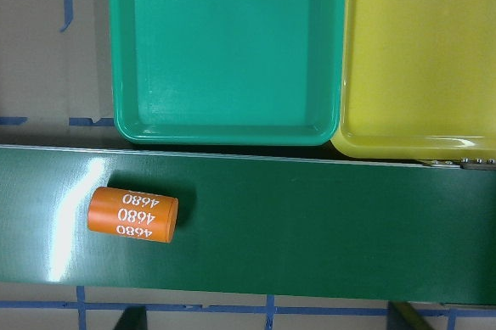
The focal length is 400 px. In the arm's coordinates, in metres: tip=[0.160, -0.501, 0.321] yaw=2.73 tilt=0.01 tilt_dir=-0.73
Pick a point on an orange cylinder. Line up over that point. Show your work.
Orange cylinder: pixel (136, 215)
Going straight down, the gripper lands at: (249, 199)
Gap right in the picture ~ -0.114 m
Gap up in the picture ~ -0.009 m
Picture right, in the arm's axes = (cos(yaw), sin(yaw)) = (cos(2.73), sin(2.73)) = (-0.916, 0.400)
Picture up, in the arm's axes = (-sin(yaw), cos(yaw)) = (-0.400, -0.916)
Move = gap right * picture right + gap up * picture up = -0.114 * (-0.916, 0.400) + (-0.009) * (-0.400, -0.916) = (0.108, -0.037) m
Target = tip + move = (0.160, -0.501) + (0.108, -0.037) = (0.268, -0.538) m
Distance to move = sqrt(0.108**2 + (-0.037)**2) = 0.114 m
Lined up already (within 0.02 m)? 0.114 >= 0.02, so no
